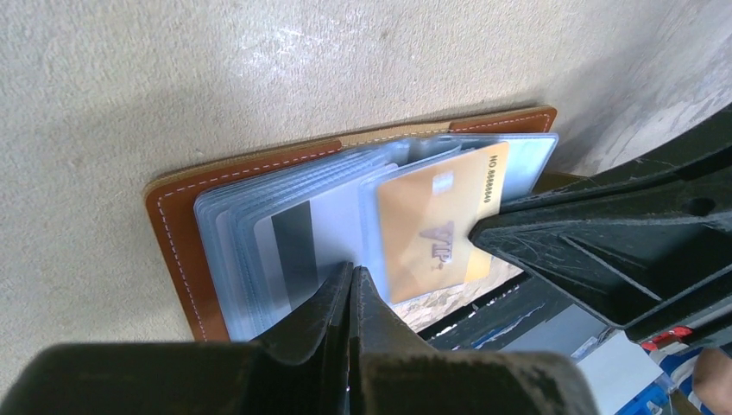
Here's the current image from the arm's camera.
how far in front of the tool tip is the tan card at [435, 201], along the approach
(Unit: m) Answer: 0.020m
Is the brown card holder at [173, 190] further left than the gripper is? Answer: yes
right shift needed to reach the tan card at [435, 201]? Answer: yes
